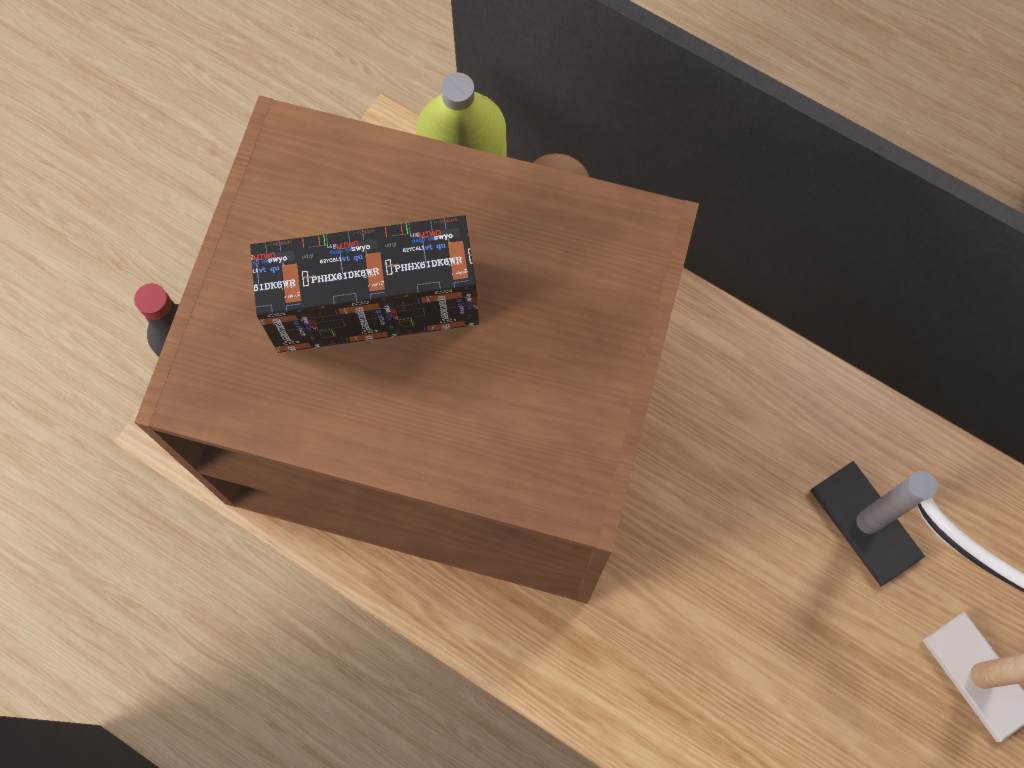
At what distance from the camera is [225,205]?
104.9 cm

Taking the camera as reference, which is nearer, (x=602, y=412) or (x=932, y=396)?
(x=602, y=412)

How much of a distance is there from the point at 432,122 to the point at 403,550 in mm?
444

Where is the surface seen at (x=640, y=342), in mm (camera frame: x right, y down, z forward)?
(107, -35, 1012)

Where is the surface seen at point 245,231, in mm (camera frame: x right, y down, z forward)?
(-229, -131, 1042)

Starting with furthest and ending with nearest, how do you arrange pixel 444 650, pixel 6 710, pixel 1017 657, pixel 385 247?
pixel 6 710 > pixel 444 650 > pixel 1017 657 > pixel 385 247

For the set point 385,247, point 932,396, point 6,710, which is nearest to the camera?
point 385,247

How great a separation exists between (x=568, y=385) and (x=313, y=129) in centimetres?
32.5

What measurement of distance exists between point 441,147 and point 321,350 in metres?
0.212

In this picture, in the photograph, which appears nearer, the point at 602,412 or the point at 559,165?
the point at 602,412

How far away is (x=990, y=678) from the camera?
1.188 meters

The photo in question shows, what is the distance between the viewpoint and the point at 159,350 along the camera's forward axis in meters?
1.201

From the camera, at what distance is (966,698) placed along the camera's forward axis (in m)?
1.238

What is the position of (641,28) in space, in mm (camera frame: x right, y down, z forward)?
(143, -391, 1334)

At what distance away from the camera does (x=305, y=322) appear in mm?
953

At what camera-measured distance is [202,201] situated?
2111mm

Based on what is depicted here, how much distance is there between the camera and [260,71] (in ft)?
7.179

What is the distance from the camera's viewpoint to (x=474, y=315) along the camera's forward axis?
3.259ft

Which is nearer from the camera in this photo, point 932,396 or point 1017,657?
point 1017,657

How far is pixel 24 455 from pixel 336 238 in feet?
4.087

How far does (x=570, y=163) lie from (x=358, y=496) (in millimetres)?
433

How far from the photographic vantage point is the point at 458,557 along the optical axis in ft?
4.183

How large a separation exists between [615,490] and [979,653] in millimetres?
515
